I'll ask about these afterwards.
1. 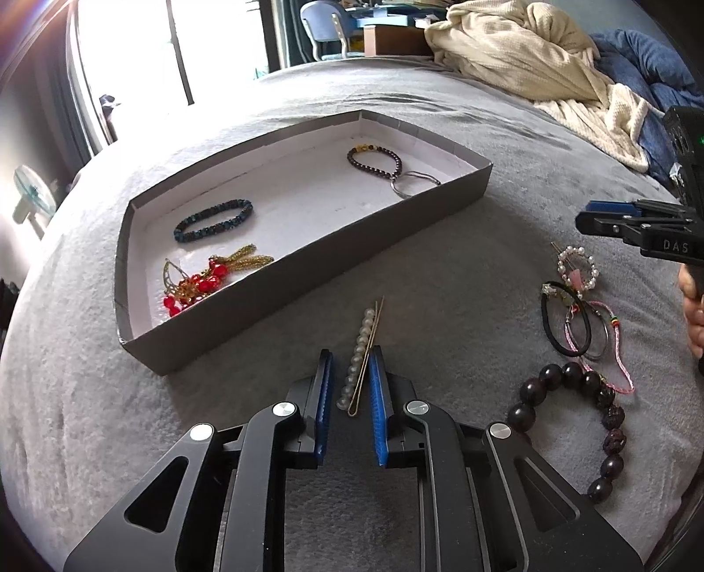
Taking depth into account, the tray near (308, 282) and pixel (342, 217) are 7.6 cm apart.
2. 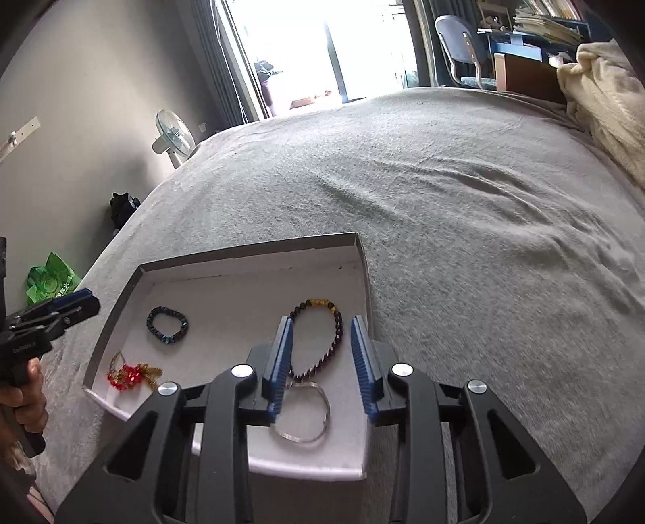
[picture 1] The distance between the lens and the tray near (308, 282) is 14.9 cm.
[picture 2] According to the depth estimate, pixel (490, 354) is 14.2 cm from the camera.
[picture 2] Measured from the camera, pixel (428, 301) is 18.9 cm away.
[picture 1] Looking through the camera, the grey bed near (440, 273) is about 16.3 cm away.
